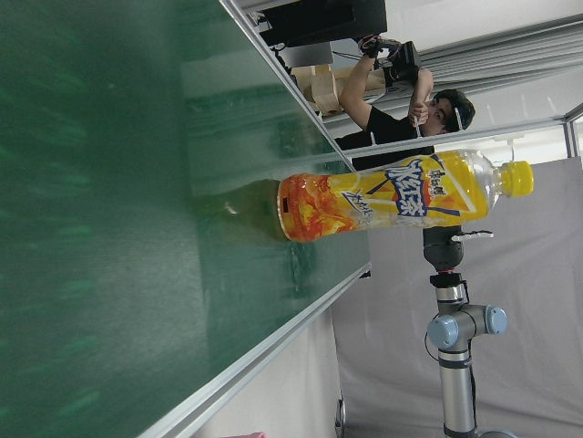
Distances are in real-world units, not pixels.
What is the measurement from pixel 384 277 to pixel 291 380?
59.4cm

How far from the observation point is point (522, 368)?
1438 millimetres

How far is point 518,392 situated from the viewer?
4.726 feet

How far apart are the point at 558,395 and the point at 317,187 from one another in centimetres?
148.6

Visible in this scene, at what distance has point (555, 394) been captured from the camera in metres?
1.422

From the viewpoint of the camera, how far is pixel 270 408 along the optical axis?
924mm

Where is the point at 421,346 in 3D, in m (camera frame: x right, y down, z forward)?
(0.463, 0.459, 1.517)

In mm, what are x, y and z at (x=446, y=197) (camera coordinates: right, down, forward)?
(133, -18, 362)

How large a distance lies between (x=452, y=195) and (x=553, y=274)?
129.2 centimetres

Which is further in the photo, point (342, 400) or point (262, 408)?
point (342, 400)

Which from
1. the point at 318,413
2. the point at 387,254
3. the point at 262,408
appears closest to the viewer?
the point at 262,408

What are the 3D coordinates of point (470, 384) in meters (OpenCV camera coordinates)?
(0.395, 0.368, 0.934)

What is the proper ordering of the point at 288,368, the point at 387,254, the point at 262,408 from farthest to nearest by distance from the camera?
the point at 387,254, the point at 288,368, the point at 262,408

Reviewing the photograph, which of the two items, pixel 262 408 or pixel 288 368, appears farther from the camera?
pixel 288 368

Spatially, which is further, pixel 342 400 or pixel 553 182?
pixel 342 400

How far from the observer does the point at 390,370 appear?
154.8cm

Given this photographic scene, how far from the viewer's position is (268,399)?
3.019 ft

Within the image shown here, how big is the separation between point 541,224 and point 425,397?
28.63 inches

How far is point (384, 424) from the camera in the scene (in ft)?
5.086

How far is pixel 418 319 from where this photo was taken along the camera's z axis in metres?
1.512

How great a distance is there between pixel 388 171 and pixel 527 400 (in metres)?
1.432

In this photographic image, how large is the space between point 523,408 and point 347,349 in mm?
617

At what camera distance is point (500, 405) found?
4.660 feet
